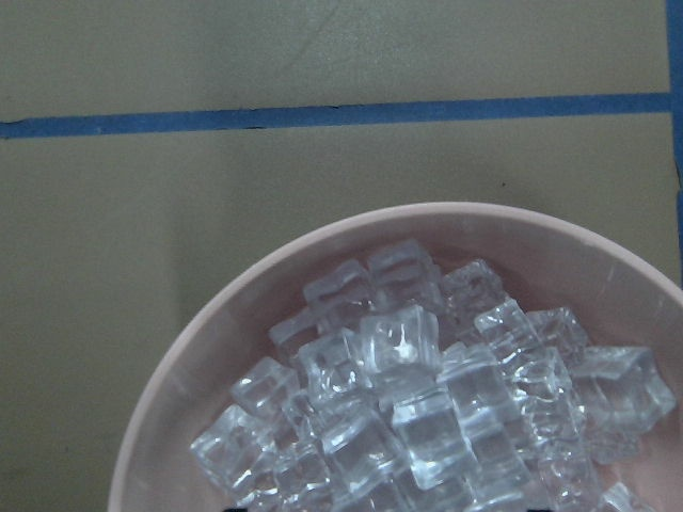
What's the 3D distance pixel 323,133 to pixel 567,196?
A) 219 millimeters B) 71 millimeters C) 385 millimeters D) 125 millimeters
D
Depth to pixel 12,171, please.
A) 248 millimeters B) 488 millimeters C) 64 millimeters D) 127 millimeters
A
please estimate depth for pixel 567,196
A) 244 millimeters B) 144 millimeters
A
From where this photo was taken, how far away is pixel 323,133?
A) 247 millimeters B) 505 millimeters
A
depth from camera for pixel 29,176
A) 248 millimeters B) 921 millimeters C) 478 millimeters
A
